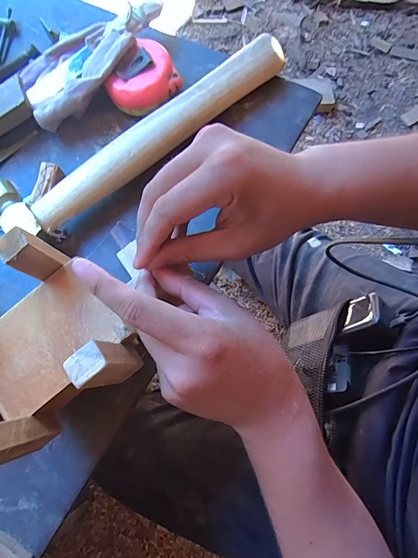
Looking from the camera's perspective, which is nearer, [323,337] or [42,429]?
[42,429]

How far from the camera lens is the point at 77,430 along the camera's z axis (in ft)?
0.87

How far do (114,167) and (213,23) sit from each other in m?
1.41

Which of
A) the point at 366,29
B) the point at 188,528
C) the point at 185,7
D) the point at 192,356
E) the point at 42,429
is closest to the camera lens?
the point at 192,356

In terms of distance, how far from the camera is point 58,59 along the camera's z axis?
359mm

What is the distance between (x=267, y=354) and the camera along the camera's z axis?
21.4 centimetres

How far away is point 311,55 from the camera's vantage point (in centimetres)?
133.3

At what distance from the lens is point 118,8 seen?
157.6 cm

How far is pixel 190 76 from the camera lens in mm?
363

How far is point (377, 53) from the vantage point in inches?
52.79

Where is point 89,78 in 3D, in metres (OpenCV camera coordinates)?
(-0.110, -0.179, 0.322)

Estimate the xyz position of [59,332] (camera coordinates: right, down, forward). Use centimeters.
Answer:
(-10.3, 3.7, 22.5)

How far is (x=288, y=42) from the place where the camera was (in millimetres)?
1326

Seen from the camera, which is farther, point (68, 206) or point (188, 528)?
point (188, 528)

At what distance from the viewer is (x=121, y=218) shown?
32.1 cm

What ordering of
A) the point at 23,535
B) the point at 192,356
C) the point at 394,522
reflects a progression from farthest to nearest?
the point at 394,522
the point at 23,535
the point at 192,356

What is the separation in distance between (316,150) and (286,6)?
148.4 cm

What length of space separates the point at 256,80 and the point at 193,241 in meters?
0.19

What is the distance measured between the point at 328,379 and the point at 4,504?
0.35 metres

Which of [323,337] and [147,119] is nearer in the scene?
[147,119]

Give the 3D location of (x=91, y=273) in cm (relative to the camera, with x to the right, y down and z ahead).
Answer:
(-6.7, -0.2, 18.8)

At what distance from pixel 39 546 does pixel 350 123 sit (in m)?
1.39

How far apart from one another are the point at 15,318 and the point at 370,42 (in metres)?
1.58
